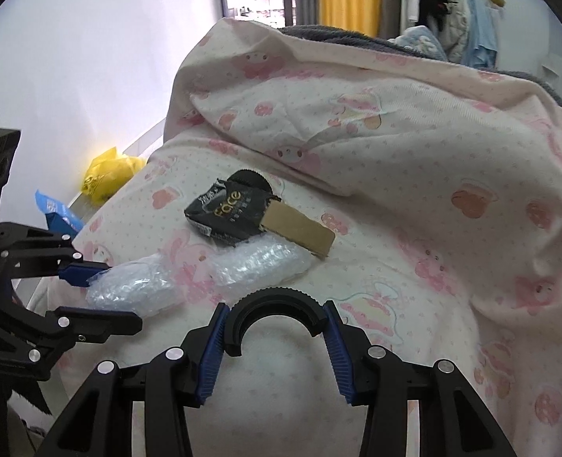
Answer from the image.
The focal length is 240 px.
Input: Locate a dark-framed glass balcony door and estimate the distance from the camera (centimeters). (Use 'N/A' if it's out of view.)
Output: N/A
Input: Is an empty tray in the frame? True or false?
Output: False.
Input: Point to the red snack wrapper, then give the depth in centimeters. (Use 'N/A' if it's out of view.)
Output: N/A
